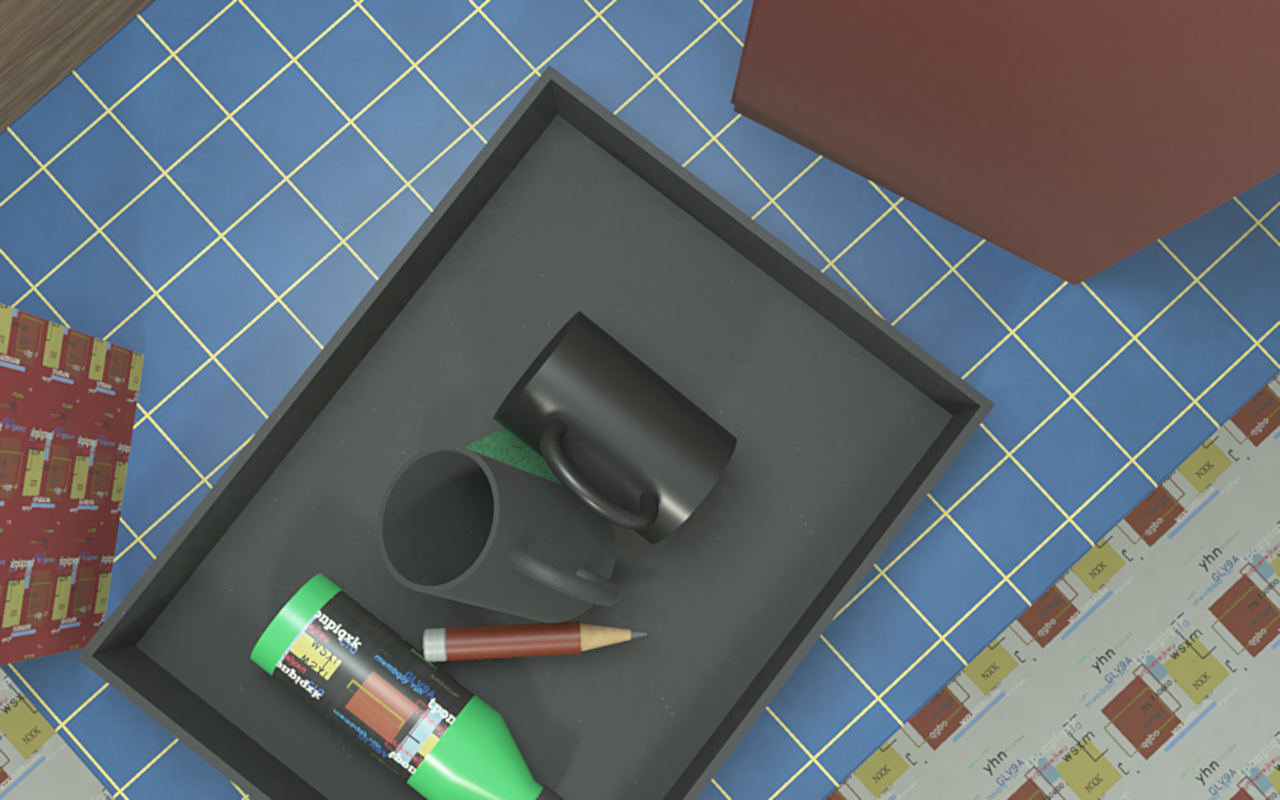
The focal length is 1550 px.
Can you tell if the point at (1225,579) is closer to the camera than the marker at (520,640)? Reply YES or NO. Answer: NO
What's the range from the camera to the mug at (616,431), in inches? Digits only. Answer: 31
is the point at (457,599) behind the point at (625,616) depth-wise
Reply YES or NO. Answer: NO
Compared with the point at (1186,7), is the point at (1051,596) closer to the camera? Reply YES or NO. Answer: NO
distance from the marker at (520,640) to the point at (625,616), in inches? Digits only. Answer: 3
